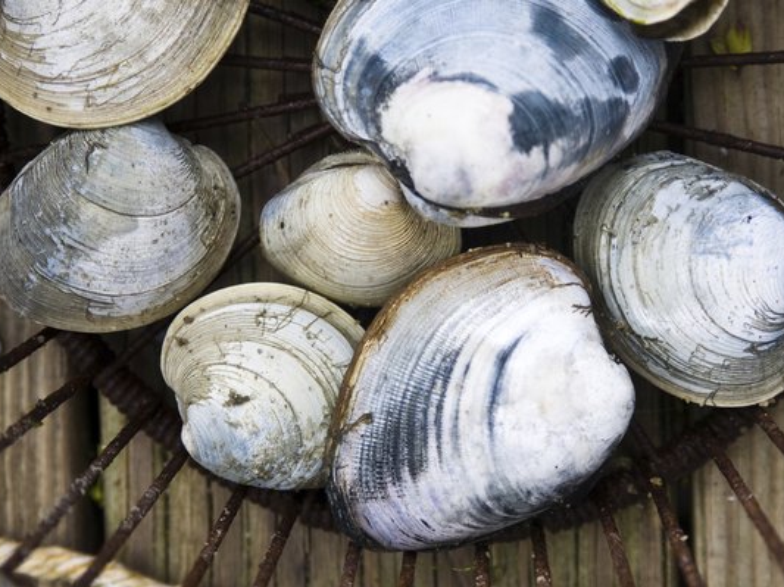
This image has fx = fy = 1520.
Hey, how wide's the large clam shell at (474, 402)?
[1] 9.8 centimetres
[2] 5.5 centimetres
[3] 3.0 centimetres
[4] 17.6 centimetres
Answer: 1
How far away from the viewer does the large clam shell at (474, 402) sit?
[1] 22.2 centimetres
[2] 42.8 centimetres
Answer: 2
